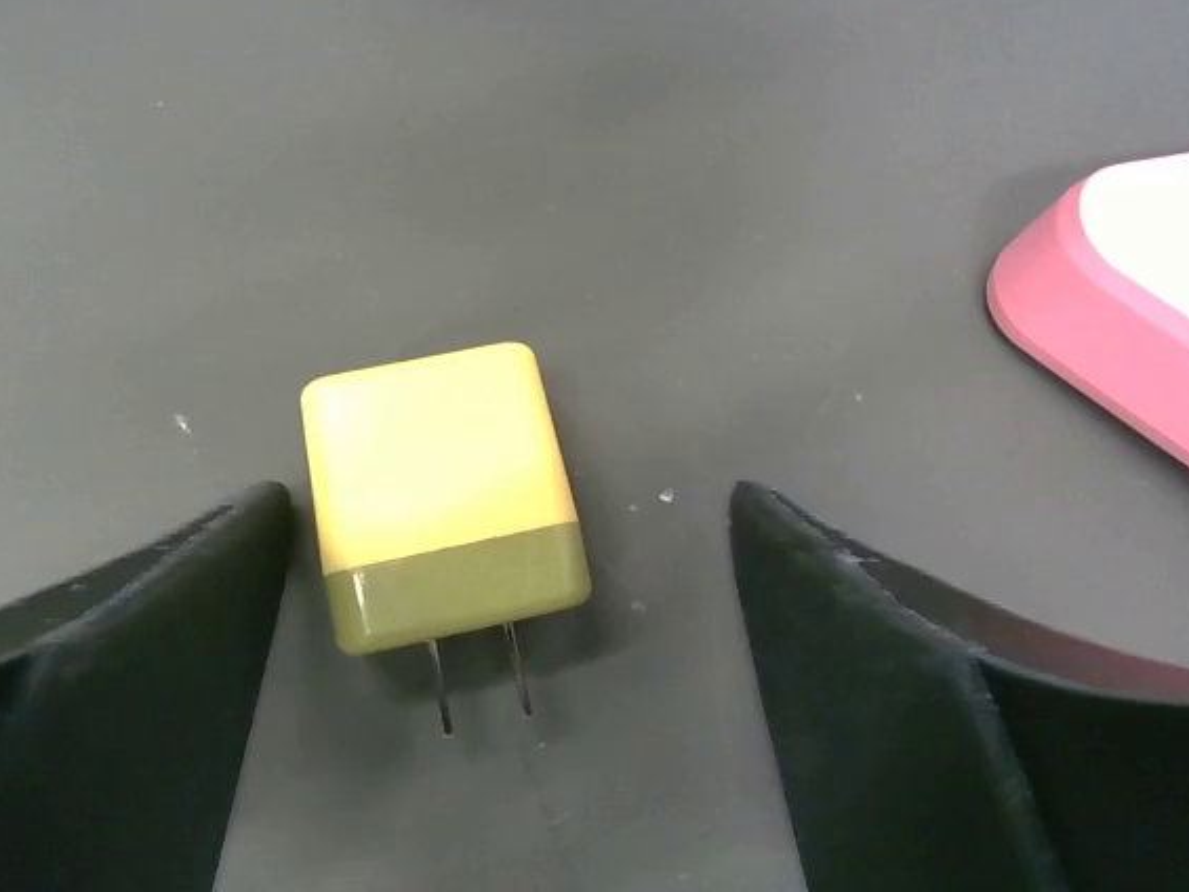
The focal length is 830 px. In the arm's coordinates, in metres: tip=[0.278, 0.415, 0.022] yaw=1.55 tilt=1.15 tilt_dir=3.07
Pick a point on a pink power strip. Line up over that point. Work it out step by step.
Pink power strip: pixel (1099, 287)
Spot straight below the gripper: (509, 505)
Offset right in the image ≈ 0.103 m
Offset up in the image ≈ 0.036 m
Image right, in the arm's axes = (cos(yaw), sin(yaw)) = (cos(1.55), sin(1.55)) = (0.021, 1.000)
Image up, in the arm's axes = (-sin(yaw), cos(yaw)) = (-1.000, 0.021)
Move = offset right * image right + offset up * image up = 0.103 * (0.021, 1.000) + 0.036 * (-1.000, 0.021) = (-0.034, 0.104) m
New position = tip + move = (0.278, 0.415) + (-0.034, 0.104) = (0.244, 0.519) m
Distance to move = sqrt((-0.034)^2 + 0.104^2) = 0.109 m
Lined up before the move (within 0.02 m)? 0.109 >= 0.02, so no
